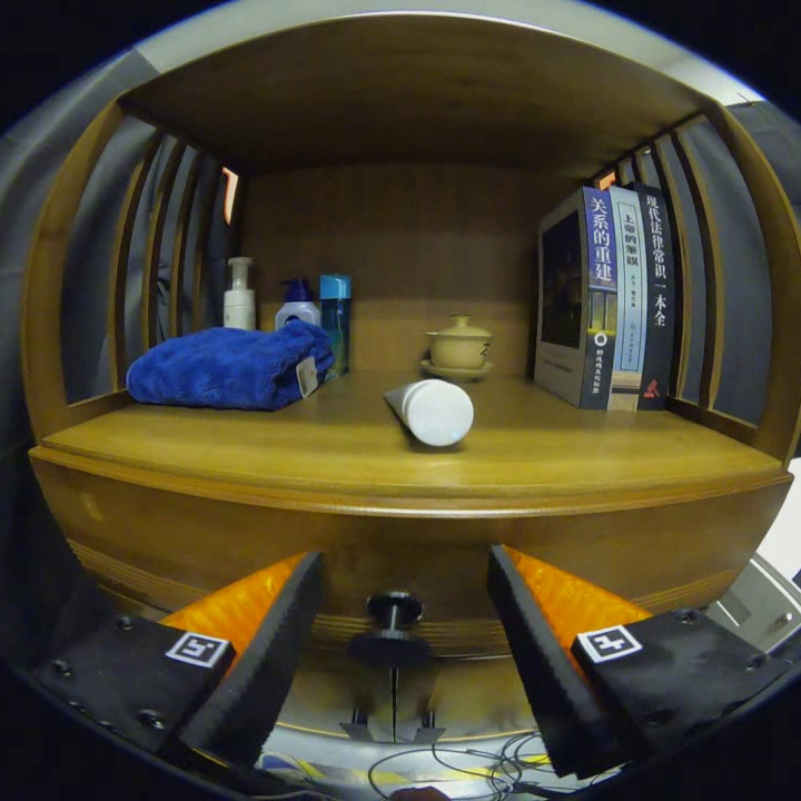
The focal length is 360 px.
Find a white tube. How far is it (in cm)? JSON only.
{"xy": [432, 411], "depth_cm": 19.7}
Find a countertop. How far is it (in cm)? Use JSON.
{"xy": [576, 456], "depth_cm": 18.9}
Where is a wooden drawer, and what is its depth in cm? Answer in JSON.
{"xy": [220, 534], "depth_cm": 14.9}
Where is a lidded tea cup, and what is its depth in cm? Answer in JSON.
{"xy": [458, 346], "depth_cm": 39.6}
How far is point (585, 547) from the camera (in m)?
0.145
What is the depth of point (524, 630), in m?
0.086
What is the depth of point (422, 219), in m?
0.446
